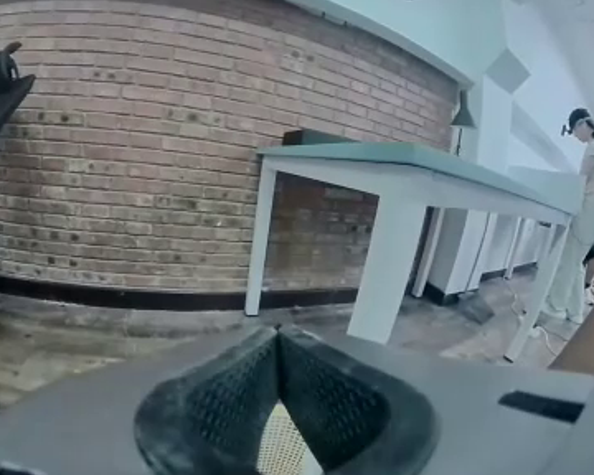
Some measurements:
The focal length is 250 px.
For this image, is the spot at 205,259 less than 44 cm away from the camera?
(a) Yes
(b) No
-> (b) No
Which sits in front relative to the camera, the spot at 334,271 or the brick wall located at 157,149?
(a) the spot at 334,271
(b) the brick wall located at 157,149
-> (b) the brick wall located at 157,149
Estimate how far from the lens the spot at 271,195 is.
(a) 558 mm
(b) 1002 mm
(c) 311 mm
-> (b) 1002 mm
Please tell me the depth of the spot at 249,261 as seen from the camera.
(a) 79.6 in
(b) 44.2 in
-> (b) 44.2 in
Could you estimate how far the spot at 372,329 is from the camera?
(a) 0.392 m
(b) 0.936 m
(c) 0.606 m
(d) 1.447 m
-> (a) 0.392 m
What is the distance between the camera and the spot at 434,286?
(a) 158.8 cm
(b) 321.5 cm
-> (a) 158.8 cm
